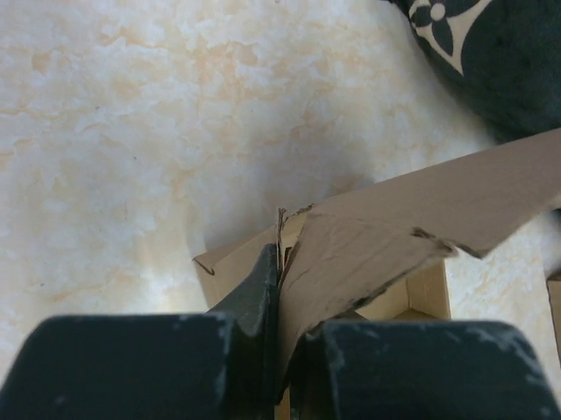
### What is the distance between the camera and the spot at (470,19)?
0.38m

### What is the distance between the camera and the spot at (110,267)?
0.33m

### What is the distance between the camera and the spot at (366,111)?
0.45m

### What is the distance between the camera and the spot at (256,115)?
0.39m

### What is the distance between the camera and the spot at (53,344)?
0.03m

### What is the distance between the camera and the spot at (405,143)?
0.47m

